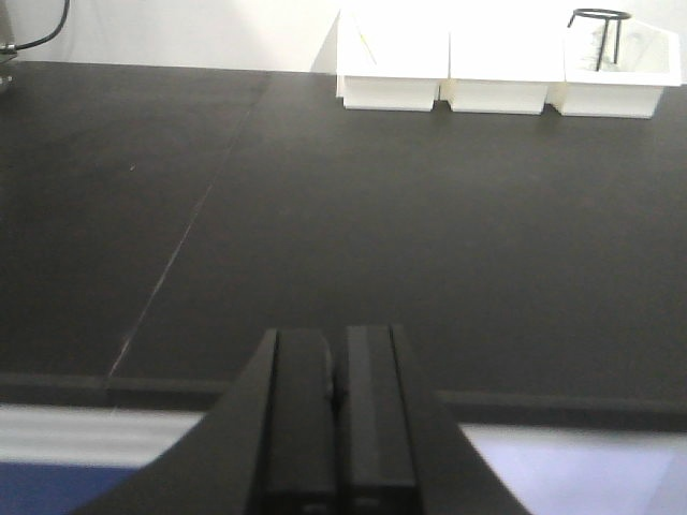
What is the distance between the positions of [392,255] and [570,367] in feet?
0.513

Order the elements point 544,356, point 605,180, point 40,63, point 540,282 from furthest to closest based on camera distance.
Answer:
point 40,63, point 605,180, point 540,282, point 544,356

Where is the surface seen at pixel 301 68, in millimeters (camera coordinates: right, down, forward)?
(-55, -296, 953)

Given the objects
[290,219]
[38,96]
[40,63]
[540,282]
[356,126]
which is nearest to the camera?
[540,282]

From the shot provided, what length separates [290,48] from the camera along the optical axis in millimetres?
939

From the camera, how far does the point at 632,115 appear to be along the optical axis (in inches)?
29.93

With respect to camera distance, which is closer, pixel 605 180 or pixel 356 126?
pixel 605 180

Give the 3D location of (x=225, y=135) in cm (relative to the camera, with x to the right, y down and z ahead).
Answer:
(-13.2, -12.1, 66.1)

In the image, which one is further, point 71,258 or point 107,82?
point 107,82

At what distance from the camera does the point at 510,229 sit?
484 millimetres

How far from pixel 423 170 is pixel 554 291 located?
8.91 inches

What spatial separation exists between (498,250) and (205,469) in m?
0.413

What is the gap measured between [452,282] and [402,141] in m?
0.298

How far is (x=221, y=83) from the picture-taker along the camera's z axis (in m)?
0.860

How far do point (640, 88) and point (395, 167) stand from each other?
1.284ft

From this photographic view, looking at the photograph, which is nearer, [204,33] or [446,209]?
[446,209]

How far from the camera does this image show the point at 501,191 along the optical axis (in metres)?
0.550

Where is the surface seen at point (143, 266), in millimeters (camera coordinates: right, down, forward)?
(-147, 26, 415)

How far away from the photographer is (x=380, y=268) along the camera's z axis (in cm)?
42.0

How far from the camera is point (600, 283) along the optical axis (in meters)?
0.418

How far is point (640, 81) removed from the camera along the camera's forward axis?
720 mm

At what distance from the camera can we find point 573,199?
547mm

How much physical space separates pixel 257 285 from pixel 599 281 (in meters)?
0.267
